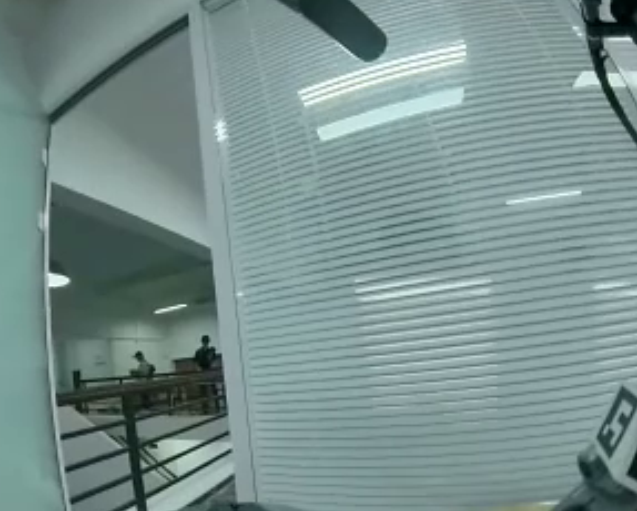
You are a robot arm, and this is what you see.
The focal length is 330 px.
Work out how far pixel (400, 72) is from the camera's viewpoint. In centimetres, please.

86.6 cm

Estimate depth: pixel (413, 387). In centimetres, please.

70.2 cm

Of pixel (456, 312) and pixel (178, 167), which sits deeper in the scene?

pixel (178, 167)

Roughly how far is pixel (280, 283) from pixel (456, 312) in the actual scene in centimetres?

39.7 cm

How far off is pixel (429, 136) from whoever took this picture in centimetres?

81.5 cm

Between pixel (280, 283) and pixel (236, 47), which is nearer the lens?

pixel (280, 283)

distance from pixel (178, 167) to pixel (429, 136) in centimetres?

224.3 cm

